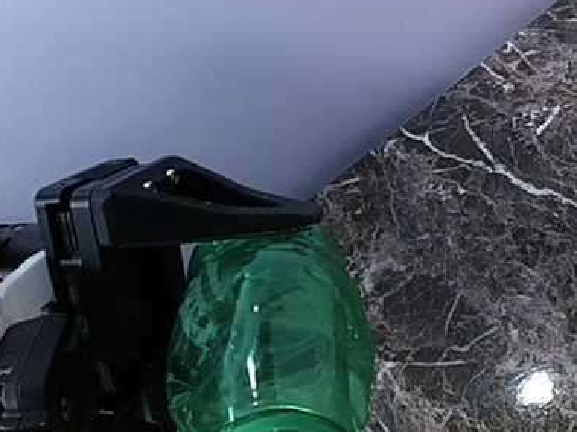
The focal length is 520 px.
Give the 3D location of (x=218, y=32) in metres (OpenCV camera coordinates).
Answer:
(-0.067, -0.176, 0.476)

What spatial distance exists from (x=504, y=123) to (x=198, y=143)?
30.6 cm

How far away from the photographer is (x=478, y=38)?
0.569 m

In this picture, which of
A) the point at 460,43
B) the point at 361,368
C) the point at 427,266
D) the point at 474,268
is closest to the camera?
the point at 361,368

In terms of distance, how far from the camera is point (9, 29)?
16.05 inches

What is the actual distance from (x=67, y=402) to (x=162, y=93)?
0.403 meters

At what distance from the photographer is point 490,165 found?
17.49 inches

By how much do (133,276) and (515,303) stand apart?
11.01 inches

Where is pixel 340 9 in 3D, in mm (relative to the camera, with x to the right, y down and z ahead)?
(53, -210, 502)

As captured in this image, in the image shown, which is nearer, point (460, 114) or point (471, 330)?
point (471, 330)

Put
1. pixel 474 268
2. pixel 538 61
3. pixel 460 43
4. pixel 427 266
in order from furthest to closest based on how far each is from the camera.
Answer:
pixel 460 43 > pixel 538 61 > pixel 427 266 > pixel 474 268

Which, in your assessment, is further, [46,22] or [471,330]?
[46,22]

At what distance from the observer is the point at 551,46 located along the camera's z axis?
48.6cm

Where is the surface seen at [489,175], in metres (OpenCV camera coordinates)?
(0.178, -0.035, 0.439)

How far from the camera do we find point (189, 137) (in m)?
0.523

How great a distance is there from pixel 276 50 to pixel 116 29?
0.522ft

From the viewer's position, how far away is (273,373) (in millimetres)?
109

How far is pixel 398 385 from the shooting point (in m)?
0.369

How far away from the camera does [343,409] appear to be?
0.104 meters

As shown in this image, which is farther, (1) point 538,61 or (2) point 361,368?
(1) point 538,61

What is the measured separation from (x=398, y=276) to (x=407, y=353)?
73 mm

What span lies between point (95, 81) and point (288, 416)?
1.456 feet

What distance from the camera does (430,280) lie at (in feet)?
1.350
